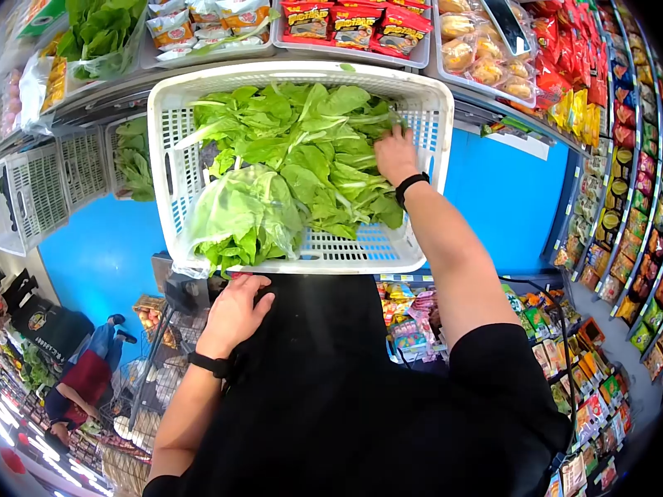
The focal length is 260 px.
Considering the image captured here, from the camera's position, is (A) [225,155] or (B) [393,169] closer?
(B) [393,169]

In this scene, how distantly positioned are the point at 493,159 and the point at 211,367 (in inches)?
69.51

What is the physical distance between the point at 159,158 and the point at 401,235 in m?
0.620

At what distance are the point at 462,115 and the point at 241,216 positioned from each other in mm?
1057

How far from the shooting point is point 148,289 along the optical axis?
1649mm

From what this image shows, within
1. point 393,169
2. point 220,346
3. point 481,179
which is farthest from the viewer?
point 481,179

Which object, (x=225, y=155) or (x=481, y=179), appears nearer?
(x=225, y=155)

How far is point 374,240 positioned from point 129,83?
3.136 ft

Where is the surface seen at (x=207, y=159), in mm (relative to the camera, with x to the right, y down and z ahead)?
(-331, -240, 599)

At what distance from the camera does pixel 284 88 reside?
0.501 metres

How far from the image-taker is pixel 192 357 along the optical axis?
14.00 inches

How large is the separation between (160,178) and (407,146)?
1.798ft

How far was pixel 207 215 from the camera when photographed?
0.536 metres

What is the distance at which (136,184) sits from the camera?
94.6cm

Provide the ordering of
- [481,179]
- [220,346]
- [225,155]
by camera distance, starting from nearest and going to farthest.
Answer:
[220,346] → [225,155] → [481,179]

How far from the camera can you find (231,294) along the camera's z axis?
407 mm

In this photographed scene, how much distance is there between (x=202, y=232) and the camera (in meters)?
0.510

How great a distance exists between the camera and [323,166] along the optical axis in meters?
0.549

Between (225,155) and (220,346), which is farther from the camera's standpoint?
(225,155)

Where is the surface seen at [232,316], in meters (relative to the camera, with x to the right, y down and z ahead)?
(-0.162, 0.113, 0.388)

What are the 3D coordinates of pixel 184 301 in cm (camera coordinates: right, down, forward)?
(-92.1, 34.6, 139.2)

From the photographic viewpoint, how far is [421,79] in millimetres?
371

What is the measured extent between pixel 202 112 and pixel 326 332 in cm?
62.4
